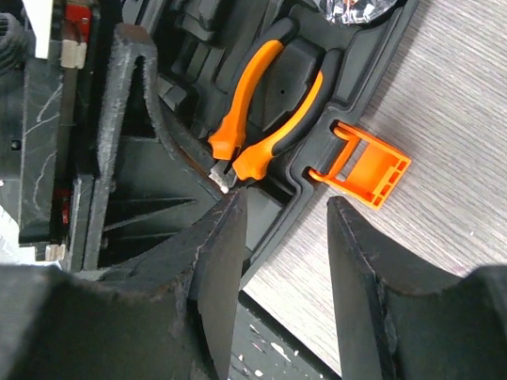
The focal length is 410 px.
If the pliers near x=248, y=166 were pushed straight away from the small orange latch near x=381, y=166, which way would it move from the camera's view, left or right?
Left.
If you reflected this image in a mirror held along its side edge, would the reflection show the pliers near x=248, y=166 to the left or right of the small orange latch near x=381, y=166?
Right.
